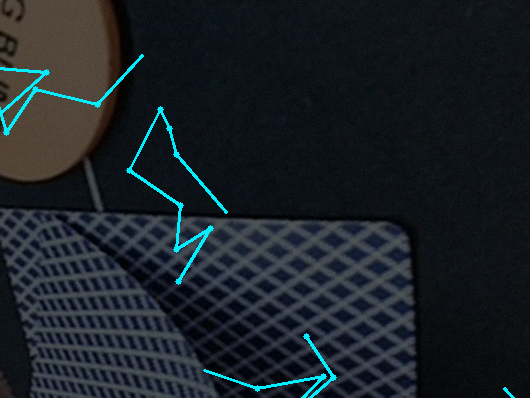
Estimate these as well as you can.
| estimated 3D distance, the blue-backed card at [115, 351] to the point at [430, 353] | 55 mm |
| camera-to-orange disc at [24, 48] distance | 109 mm |
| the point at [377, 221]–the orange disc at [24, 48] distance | 66 mm |
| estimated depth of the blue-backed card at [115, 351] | 116 mm |
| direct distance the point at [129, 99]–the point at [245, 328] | 42 mm |
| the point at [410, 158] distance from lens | 90 mm |
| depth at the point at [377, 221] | 95 mm |
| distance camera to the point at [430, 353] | 98 mm |
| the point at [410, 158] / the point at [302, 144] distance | 16 mm |
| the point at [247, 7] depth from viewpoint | 94 mm |
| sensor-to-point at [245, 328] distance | 109 mm |
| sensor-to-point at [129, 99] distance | 107 mm |
